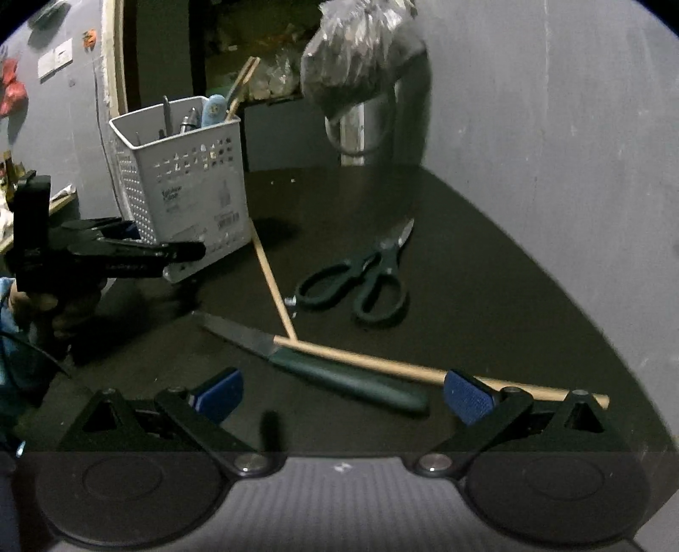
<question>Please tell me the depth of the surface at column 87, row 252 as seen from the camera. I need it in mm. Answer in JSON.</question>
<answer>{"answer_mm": 169}</answer>
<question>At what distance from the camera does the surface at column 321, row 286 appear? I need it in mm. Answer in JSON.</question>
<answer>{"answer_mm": 270}</answer>
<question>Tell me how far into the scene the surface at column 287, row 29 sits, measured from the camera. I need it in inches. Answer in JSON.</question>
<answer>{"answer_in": 55.1}</answer>
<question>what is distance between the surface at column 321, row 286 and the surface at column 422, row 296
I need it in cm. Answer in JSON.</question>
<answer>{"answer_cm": 8.6}</answer>
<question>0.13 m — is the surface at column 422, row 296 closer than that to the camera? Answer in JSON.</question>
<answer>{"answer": false}</answer>
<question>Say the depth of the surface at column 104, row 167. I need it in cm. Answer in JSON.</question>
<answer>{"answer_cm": 71.0}</answer>
